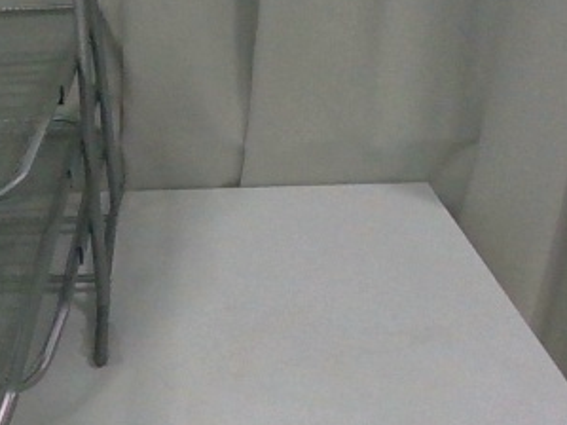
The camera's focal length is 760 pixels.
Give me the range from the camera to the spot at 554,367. Roughly 538 mm
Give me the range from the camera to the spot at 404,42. Roughly 693 mm
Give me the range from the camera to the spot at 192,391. Roughly 487 mm
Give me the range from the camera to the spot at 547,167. Roughly 689 mm
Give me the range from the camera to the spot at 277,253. Roughly 646 mm
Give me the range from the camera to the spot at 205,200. Roughly 719 mm
